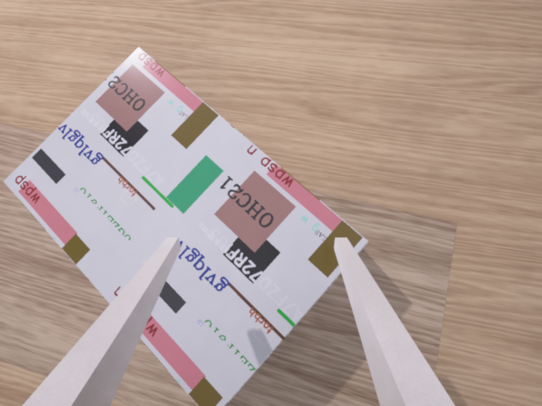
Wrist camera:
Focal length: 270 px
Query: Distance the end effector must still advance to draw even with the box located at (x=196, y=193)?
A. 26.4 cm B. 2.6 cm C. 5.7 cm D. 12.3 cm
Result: C.
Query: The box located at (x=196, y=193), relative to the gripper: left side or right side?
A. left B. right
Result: A.
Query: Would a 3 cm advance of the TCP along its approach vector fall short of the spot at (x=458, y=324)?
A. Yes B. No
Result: B.
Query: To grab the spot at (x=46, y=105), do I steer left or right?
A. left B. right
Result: A.
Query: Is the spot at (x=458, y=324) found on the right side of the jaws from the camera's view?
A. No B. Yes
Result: B.
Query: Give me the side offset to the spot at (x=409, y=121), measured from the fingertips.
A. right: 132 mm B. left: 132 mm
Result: A.
